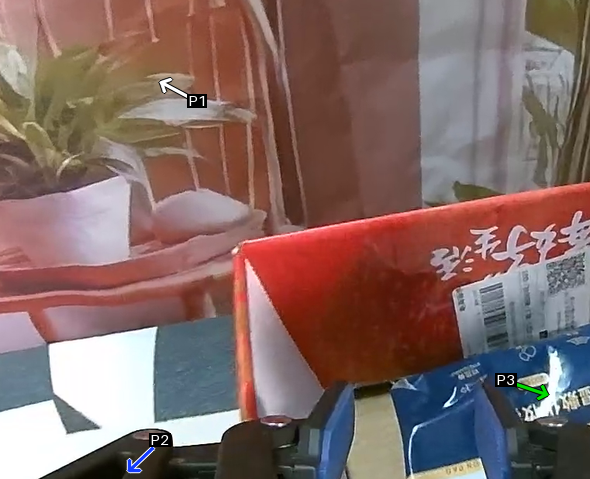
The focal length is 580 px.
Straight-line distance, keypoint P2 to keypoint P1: 15.2 inches.
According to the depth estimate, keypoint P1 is 16.9 inches from the camera.
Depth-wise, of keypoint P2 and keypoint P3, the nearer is keypoint P2.
